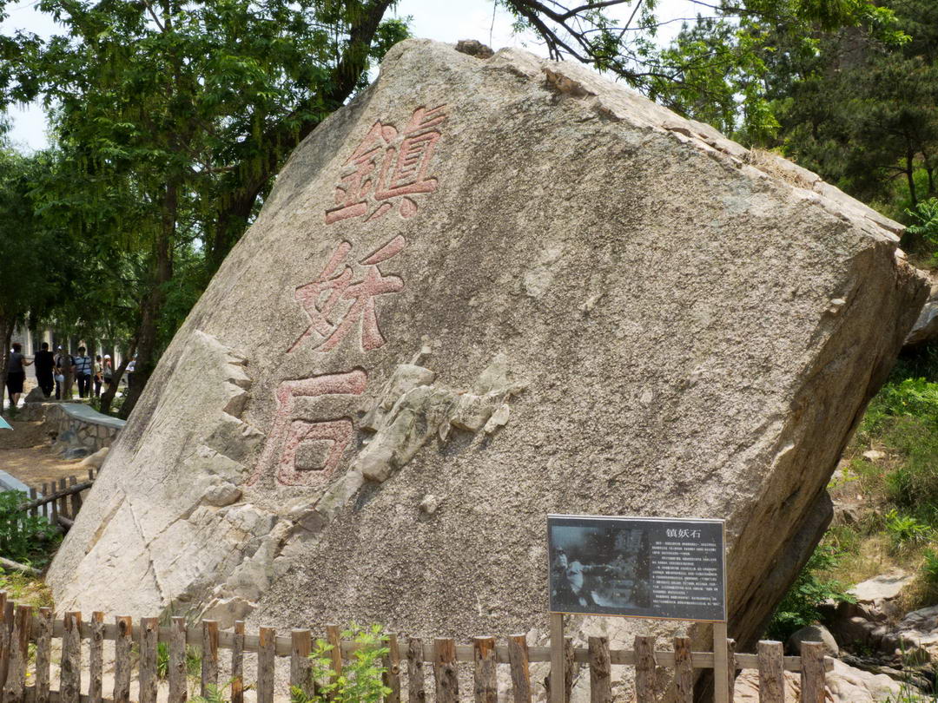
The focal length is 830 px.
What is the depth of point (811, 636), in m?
5.730
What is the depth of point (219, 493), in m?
4.621
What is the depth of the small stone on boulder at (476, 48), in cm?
614.1
